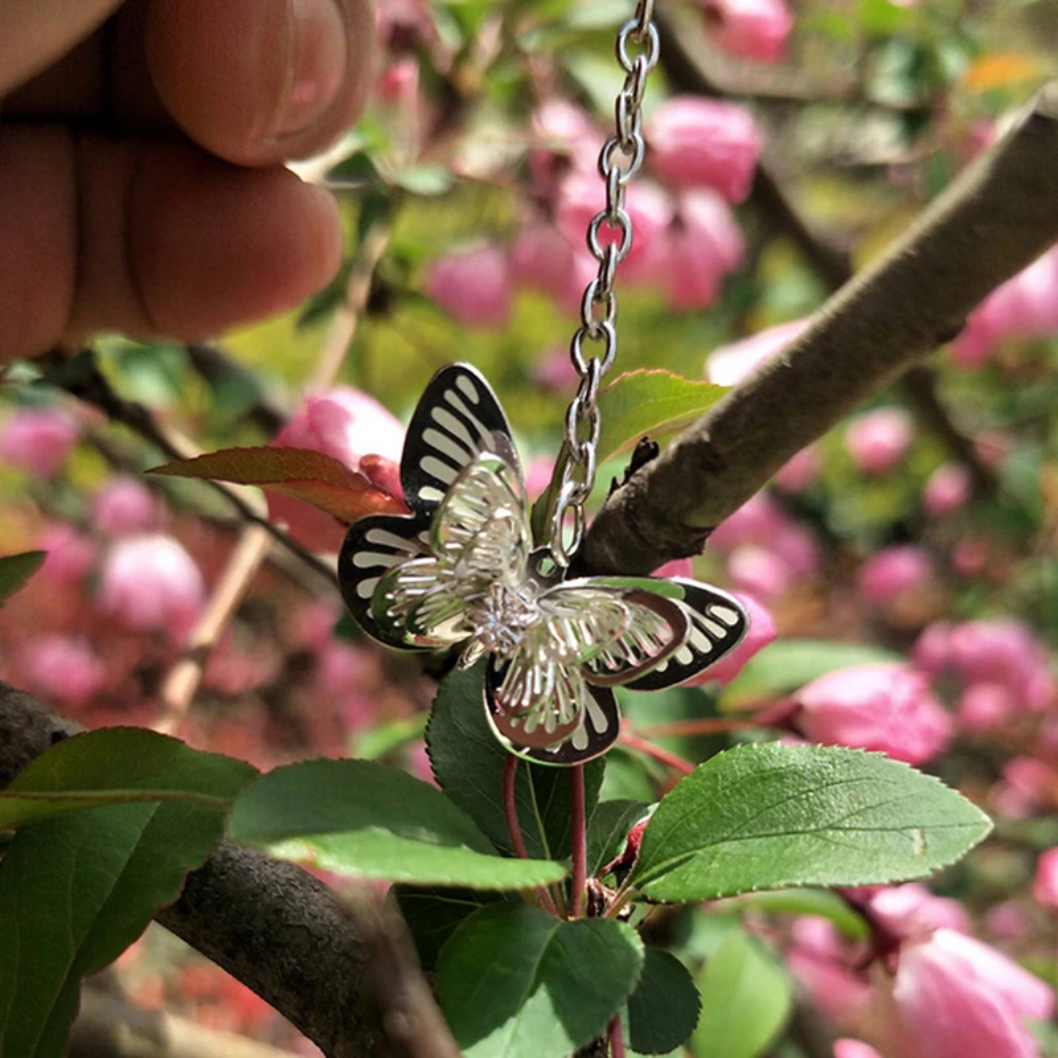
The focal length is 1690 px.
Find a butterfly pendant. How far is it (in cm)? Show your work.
Pixel: (517, 590)
Edges: (402, 483), (656, 689)
Span in the image = sqrt((656 - 402)^2 + (689 - 483)^2) = 327 px
True span: about 2.1 cm
Distance from the camera = focal length * true span / span in the image = 1690 * 2.1 / 327 = 10.9 cm
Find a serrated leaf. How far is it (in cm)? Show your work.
Pixel: (802, 823)
Edges: (643, 836), (979, 810)
Span in the image = sqrt((979 - 643)^2 + (836 - 810)^2) = 337 px
True span: about 2.0 cm
Distance from the camera = focal length * true span / span in the image = 1690 * 2.0 / 337 = 10.0 cm
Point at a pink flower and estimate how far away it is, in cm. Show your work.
Pixel: (340, 441)
Edges: (295, 538), (366, 394)
Span in the image = sqrt((366 - 295)^2 + (538 - 394)^2) = 161 px
True span: about 1.2 cm
Distance from the camera = focal length * true span / span in the image = 1690 * 1.2 / 161 = 12.6 cm
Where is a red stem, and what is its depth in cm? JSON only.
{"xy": [578, 841], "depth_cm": 10.6}
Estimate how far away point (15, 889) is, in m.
0.105
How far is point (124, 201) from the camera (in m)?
0.157
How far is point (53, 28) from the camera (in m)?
0.107
